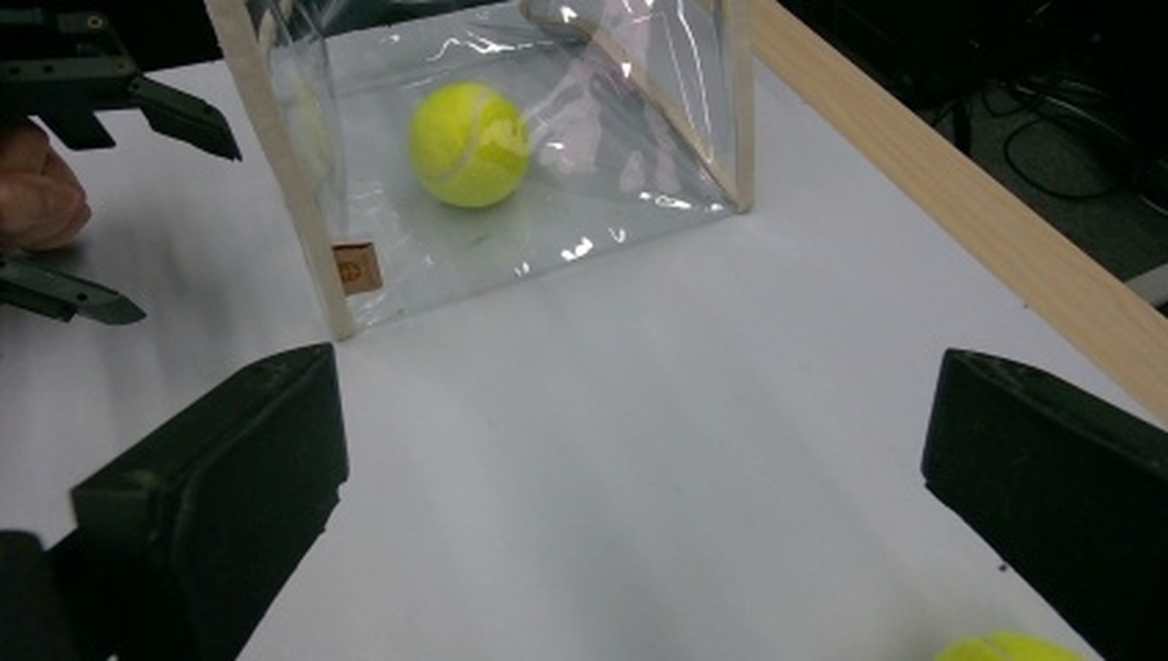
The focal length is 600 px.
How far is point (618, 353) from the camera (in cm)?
30.6
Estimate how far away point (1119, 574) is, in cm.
6.3
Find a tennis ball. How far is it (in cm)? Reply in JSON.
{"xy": [469, 130], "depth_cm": 30.5}
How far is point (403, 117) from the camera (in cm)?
39.8
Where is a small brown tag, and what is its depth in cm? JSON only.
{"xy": [353, 254], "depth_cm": 26.5}
